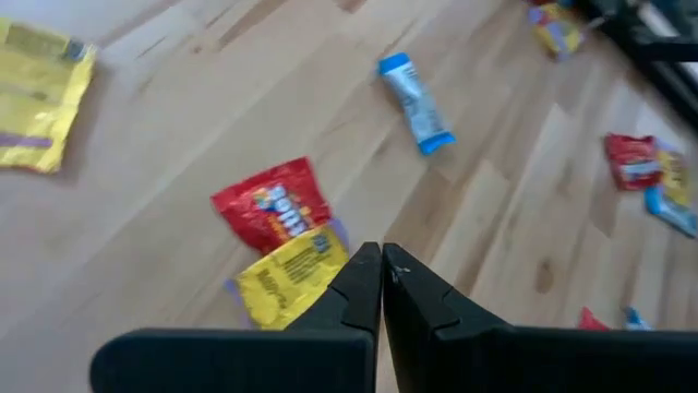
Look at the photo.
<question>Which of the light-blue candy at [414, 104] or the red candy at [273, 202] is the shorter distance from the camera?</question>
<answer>The red candy is nearer the lens.</answer>
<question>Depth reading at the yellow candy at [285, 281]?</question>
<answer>That's 21.2 cm.</answer>
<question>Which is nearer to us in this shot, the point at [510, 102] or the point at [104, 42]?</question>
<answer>the point at [104, 42]</answer>
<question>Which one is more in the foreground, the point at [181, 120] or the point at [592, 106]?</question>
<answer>The point at [181, 120] is in front.</answer>
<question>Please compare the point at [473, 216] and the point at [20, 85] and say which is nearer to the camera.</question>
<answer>Going with the point at [20, 85].</answer>
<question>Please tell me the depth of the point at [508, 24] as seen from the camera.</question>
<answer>Its depth is about 41.1 cm.</answer>
